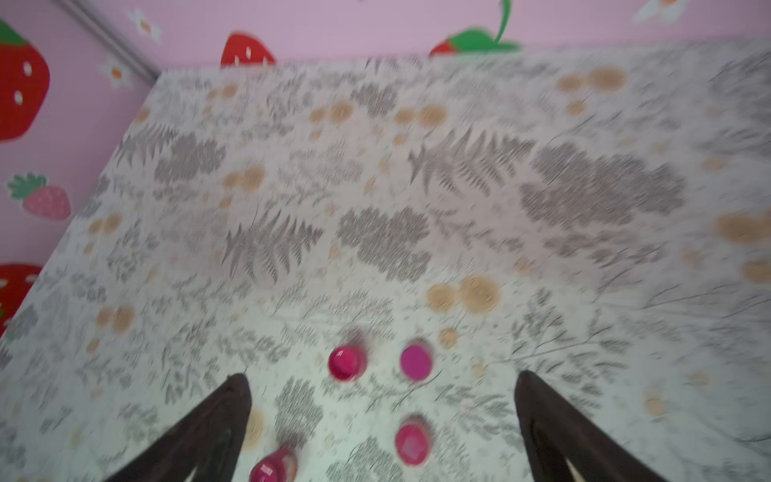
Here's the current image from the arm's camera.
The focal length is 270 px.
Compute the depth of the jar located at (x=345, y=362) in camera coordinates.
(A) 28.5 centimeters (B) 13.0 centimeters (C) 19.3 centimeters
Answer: A
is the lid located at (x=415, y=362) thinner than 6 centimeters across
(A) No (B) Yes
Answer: B
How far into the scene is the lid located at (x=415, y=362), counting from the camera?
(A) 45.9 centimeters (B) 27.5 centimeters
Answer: B
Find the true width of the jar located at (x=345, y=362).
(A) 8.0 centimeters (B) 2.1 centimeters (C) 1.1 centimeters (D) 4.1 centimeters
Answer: D
